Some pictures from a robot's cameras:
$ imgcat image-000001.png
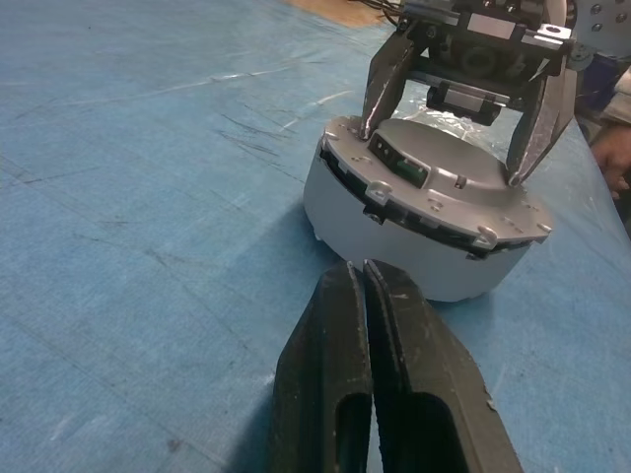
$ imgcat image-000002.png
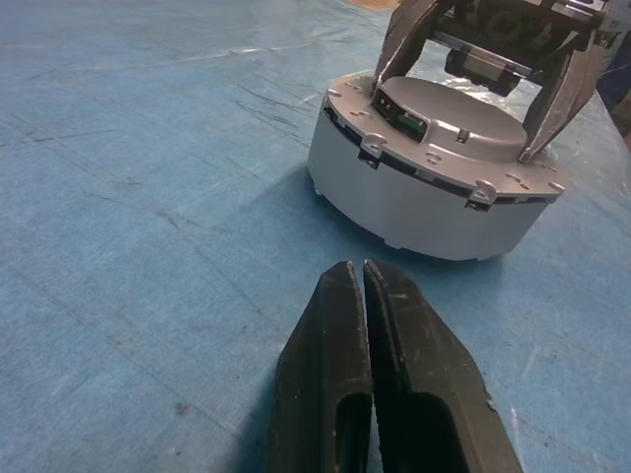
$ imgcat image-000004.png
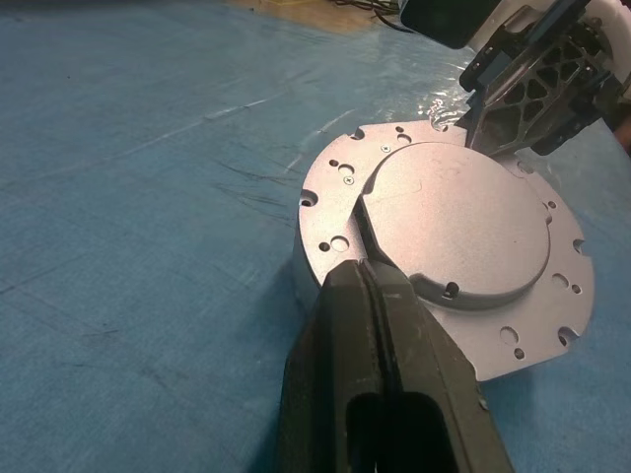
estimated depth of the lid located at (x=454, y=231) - 10.8cm
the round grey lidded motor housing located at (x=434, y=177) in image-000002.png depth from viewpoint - 11.4cm
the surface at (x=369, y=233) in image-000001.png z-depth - 13.4cm
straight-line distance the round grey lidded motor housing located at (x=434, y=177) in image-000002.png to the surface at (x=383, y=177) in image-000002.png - 1.6cm
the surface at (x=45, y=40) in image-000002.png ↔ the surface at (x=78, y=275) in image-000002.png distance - 18.0cm
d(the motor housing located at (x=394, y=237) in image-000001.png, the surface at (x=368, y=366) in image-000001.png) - 7.4cm
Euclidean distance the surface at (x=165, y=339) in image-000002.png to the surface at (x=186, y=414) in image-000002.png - 2.0cm
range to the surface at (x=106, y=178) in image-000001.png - 15.9cm
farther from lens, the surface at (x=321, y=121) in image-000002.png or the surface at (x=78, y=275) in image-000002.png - The surface at (x=321, y=121) in image-000002.png
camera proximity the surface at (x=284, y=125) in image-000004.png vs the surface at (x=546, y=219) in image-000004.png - The surface at (x=546, y=219) in image-000004.png
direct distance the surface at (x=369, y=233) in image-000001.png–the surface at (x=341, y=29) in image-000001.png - 51.8cm
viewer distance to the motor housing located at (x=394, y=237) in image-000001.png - 13.0cm
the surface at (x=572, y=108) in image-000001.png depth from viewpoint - 15.6cm
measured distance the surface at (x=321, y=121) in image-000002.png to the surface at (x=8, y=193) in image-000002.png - 10.4cm
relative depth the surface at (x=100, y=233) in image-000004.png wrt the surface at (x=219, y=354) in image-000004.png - 3.3cm
